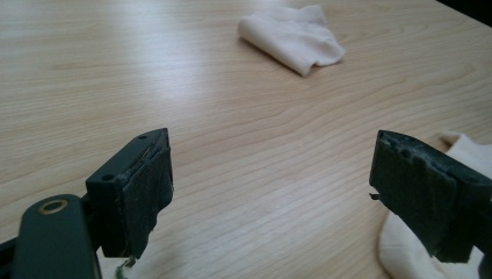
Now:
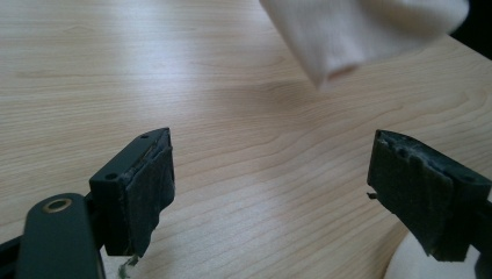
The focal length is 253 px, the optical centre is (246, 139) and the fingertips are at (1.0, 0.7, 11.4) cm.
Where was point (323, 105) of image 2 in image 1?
[327, 81]
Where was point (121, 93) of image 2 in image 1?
[140, 78]
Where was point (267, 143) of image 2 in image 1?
[274, 116]
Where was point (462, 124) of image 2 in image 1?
[466, 94]
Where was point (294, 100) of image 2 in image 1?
[299, 78]
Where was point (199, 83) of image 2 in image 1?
[209, 67]
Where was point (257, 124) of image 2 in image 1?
[264, 101]
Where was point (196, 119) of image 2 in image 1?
[209, 97]
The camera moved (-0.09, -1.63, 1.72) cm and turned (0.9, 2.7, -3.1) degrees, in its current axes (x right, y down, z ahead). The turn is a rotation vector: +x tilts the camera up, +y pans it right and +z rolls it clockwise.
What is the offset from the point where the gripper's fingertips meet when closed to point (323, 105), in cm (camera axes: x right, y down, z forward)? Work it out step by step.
Match in image 1: (327, 81)
Lens distortion: small
Corrected for the turn = (327, 81) rotated by (-0.9, -2.7, 3.1) degrees = (317, 90)
Parallax in y = 90 - 105 = -15 px
Pixels from centre = 90 - 139 = -49 px
Depth = (focal length × move down - pixels from centre × move ahead) / parallax = (253 × (-1.63) - (-49) × 1.72) / (-15) = (-412.39 - (-84.28)) / (-15) = -328.11 / (-15) = 21.9 cm
Right of the camera = (x - centre x) × depth / focal length = (323 - 246) × 21.9 / 253 = 6.7 cm
Down from the camera = (y - centre y) × depth / focal length = (105 - 139) × 21.9 / 253 = -2.9 cm
Offset = (right, down, depth) - fingertips = (6.7, -2.9, 21.9) - (1.0, 0.7, 11.4) = (5.7, -3.6, 10.5) cm
Would closing now pinch that exact spot? no
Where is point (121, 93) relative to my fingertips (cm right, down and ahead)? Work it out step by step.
Match in image 1: (140, 78)
Lens distortion: small
Corrected for the turn = (140, 78) rotated by (-0.9, -2.7, 3.1) degrees = (130, 75)
Parallax in y = 75 - 93 = -18 px
Pixels from centre = 75 - 139 = -64 px
Depth = (focal length × move down - pixels from centre × move ahead) / parallax = (253 × (-1.63) - (-64) × 1.72) / (-18) = (-412.39 - (-110.08)) / (-18) = -302.31 / (-18) = 16.8 cm
Right of the camera = (x - centre x) × depth / focal length = (121 - 246) × 16.8 / 253 = -8.3 cm
Down from the camera = (y - centre y) × depth / focal length = (93 - 139) × 16.8 / 253 = -3.1 cm
Offset = (right, down, depth) - fingertips = (-8.3, -3.1, 16.8) - (1.0, 0.7, 11.4) = (-9.3, -3.8, 5.4) cm
Would closing now pinch that exact spot? no
